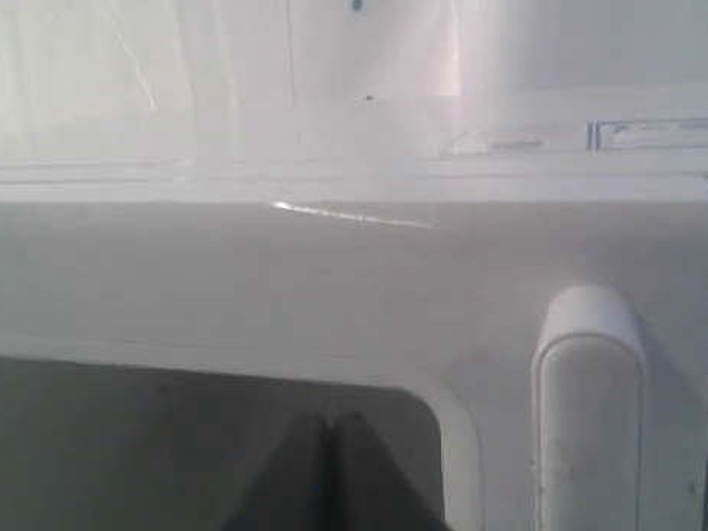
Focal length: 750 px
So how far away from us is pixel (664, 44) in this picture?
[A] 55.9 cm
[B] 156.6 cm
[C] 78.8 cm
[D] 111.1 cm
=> A
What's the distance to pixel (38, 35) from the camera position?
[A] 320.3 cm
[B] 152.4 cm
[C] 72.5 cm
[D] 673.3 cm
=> C
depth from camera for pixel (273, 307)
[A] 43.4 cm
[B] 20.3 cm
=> B
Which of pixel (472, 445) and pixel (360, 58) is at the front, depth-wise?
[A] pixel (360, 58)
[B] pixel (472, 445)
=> B
